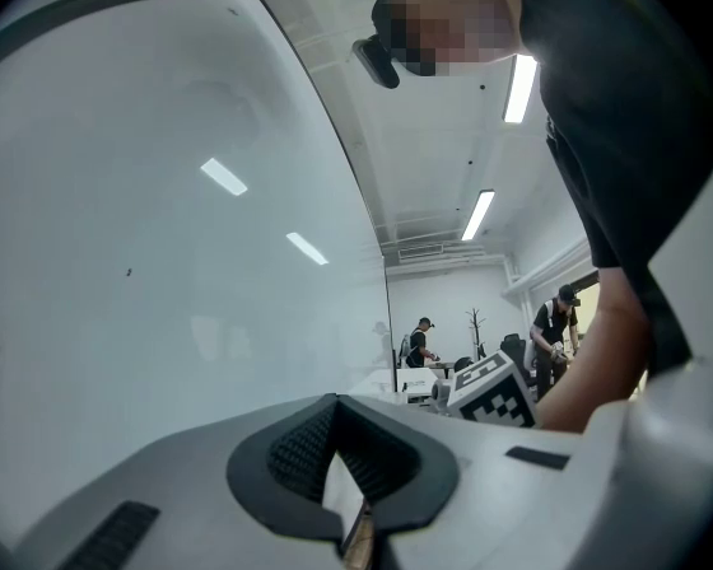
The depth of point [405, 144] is 217.8 centimeters.
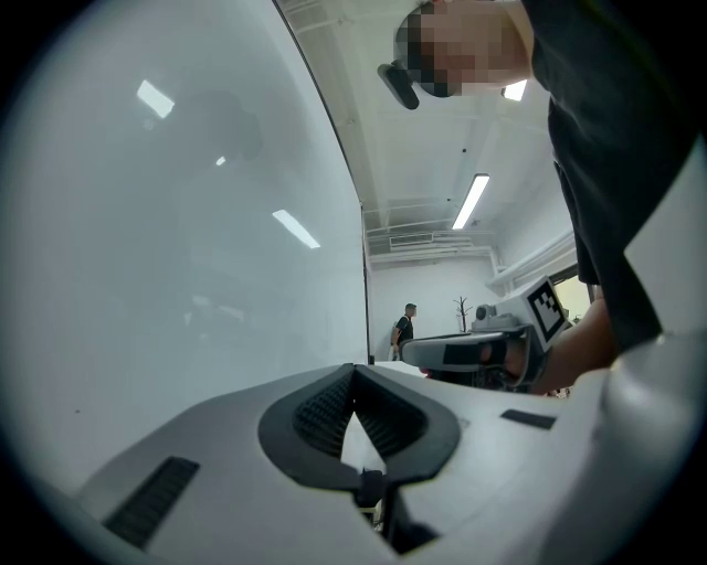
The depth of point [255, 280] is 13.0 centimeters.
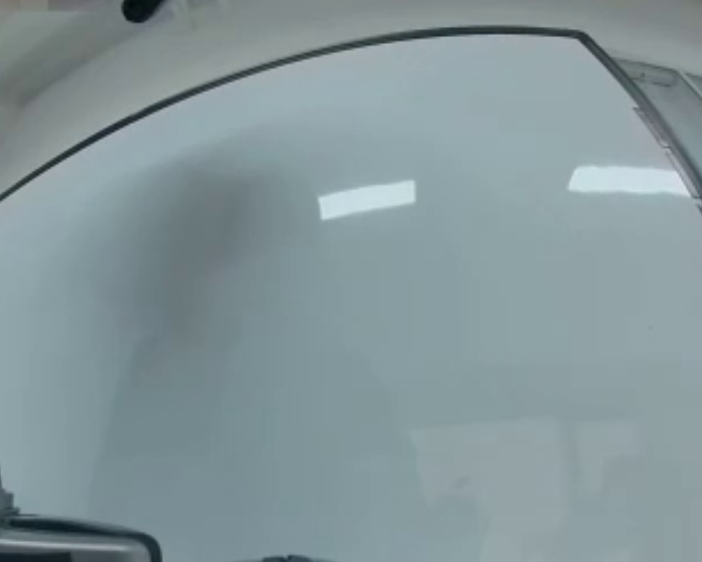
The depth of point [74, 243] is 34.1 centimeters.
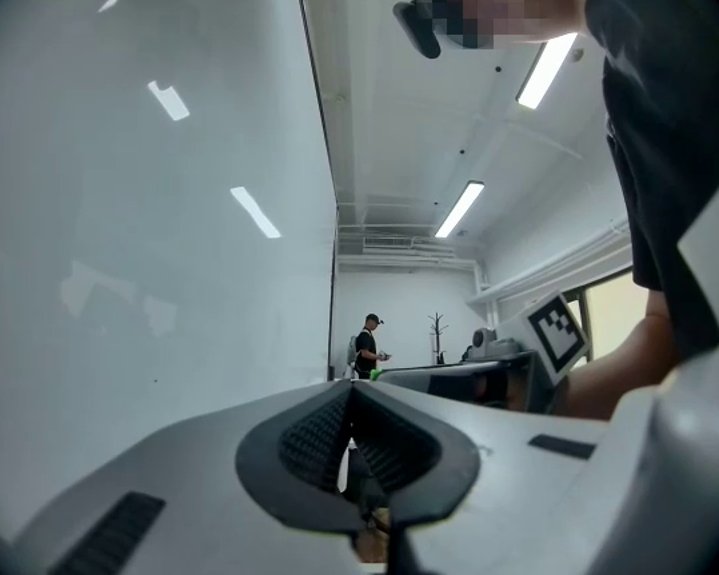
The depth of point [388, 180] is 274.6 centimeters.
